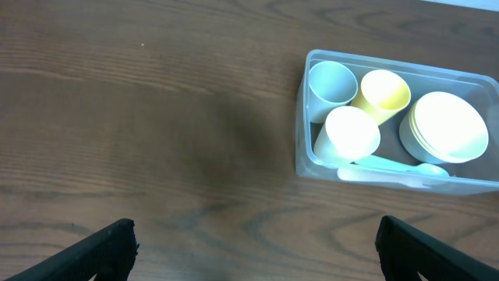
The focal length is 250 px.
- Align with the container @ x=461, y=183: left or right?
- Right
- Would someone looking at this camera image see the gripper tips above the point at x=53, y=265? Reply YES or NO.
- YES
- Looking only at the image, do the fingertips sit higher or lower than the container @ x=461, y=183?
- Lower
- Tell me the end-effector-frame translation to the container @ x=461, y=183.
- Right: 28.0 centimetres, down: 12.5 centimetres and forward: 20.3 centimetres
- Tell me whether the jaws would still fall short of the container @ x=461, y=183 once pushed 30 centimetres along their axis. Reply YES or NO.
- NO
